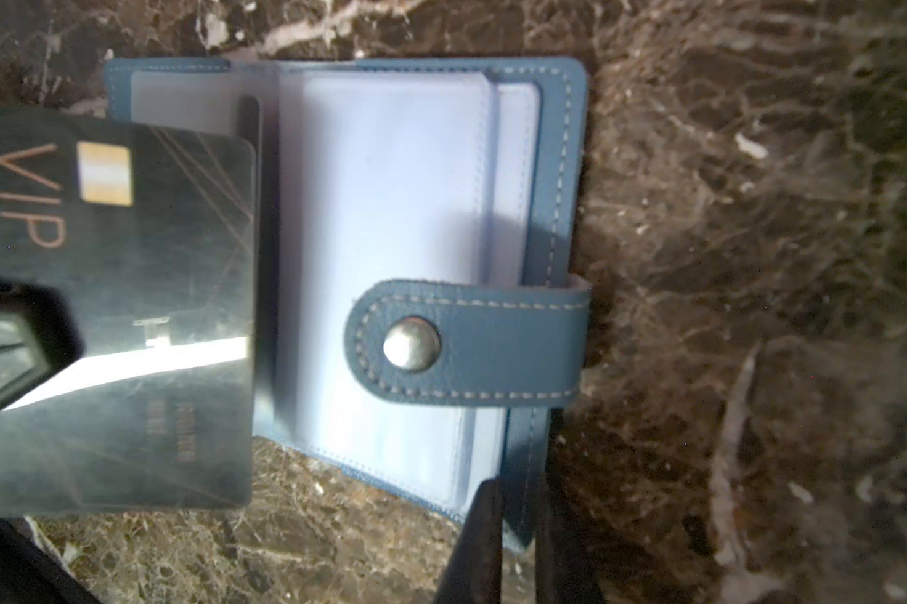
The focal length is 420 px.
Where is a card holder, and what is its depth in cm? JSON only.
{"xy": [422, 159], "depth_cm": 9.3}
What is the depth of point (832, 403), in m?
0.077
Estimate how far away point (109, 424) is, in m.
0.095
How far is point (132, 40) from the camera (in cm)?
13.9
